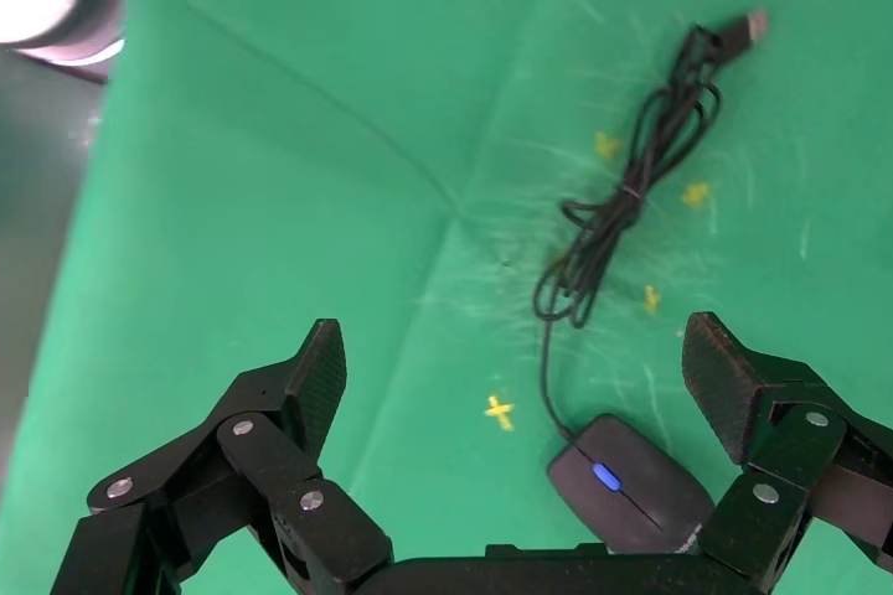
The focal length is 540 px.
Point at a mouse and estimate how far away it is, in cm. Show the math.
Pixel: (633, 481)
Edges: (591, 532), (668, 456)
Size in the image = √((668 − 591)² + (532 − 456)²) = 108 px
True size ≈ 6.0 cm
Distance = focal length × true size ÷ size in the image = 540 × 6.0 ÷ 108 = 30.0 cm
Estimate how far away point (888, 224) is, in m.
0.291
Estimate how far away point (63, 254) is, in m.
0.234
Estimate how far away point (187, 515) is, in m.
0.092
